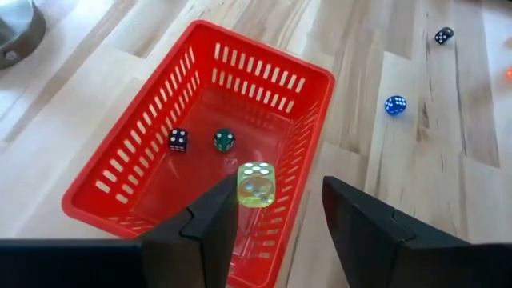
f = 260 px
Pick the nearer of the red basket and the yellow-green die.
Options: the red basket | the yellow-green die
the yellow-green die

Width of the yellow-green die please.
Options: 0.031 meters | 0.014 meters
0.014 meters

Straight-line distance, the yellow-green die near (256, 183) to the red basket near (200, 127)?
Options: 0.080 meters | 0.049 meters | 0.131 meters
0.131 meters

